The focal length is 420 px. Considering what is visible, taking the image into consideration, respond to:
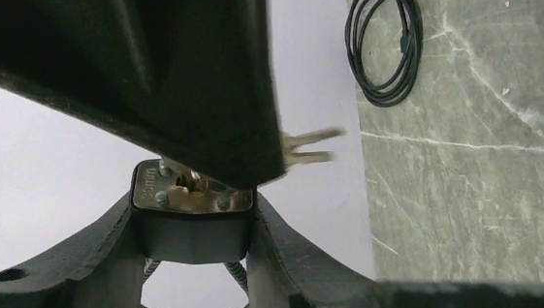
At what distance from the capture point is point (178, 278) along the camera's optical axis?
545mm

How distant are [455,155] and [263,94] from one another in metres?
0.422

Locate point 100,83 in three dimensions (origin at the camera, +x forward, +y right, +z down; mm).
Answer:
(70, -30, -12)

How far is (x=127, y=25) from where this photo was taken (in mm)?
67

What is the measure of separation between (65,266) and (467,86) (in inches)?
17.48

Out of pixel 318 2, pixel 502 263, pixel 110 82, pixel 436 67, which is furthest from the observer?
pixel 318 2

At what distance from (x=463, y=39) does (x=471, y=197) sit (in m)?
0.159

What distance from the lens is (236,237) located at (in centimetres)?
11.7

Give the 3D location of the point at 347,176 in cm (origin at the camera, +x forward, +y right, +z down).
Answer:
(63.2, 10.8, 3.3)

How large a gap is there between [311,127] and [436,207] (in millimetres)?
210

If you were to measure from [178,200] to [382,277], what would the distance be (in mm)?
541

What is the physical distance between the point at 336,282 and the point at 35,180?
0.536 m

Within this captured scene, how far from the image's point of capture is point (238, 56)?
7.8 cm

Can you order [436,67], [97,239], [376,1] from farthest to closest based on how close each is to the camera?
[376,1] → [436,67] → [97,239]

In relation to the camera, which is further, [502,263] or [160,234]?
[502,263]

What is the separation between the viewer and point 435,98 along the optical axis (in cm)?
48.8

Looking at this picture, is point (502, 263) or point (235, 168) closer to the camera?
point (235, 168)

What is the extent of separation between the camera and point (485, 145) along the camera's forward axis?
42.5 cm

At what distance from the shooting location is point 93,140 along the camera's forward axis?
1.748 feet

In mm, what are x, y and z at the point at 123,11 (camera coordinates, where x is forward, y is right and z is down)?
(66, -24, -24)

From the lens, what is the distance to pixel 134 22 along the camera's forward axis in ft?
0.221

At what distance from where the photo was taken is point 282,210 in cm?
59.7

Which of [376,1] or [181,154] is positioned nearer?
[181,154]
